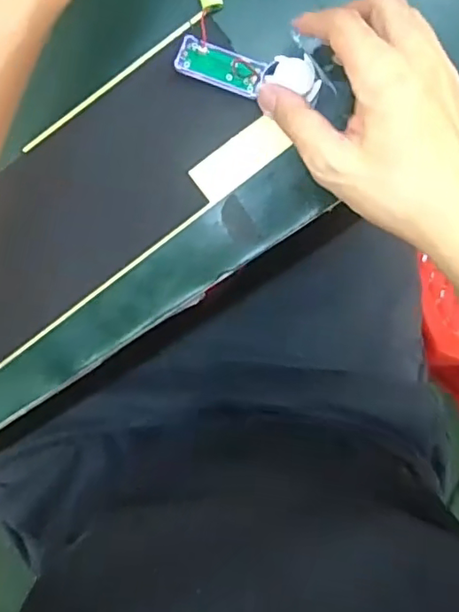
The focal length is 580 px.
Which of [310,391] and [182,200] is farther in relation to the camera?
[310,391]

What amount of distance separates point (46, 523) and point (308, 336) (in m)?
0.280

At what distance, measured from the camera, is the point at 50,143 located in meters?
0.382

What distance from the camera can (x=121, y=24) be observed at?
37.7cm

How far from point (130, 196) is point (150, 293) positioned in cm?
6.7

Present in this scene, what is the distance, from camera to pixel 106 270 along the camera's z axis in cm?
39.7

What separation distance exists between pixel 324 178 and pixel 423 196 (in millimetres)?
52

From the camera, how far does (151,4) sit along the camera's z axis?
1.216ft

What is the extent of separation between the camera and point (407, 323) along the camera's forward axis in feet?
1.812

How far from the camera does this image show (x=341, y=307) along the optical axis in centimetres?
55.9

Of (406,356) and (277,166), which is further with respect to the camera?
(406,356)

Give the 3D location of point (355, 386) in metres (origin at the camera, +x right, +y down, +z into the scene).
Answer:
(0.116, 0.071, 0.549)

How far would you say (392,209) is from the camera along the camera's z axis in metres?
0.282

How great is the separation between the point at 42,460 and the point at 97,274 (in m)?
0.224

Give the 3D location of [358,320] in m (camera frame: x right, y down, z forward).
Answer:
(0.122, 0.012, 0.553)

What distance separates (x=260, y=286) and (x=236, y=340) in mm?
56

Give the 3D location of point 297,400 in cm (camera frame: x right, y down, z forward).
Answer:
(6.4, 8.4, 56.0)

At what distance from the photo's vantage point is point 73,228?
1.291 ft

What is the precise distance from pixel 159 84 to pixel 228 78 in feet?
0.149

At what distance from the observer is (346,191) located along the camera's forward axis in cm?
29.2

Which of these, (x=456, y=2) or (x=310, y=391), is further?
(x=310, y=391)
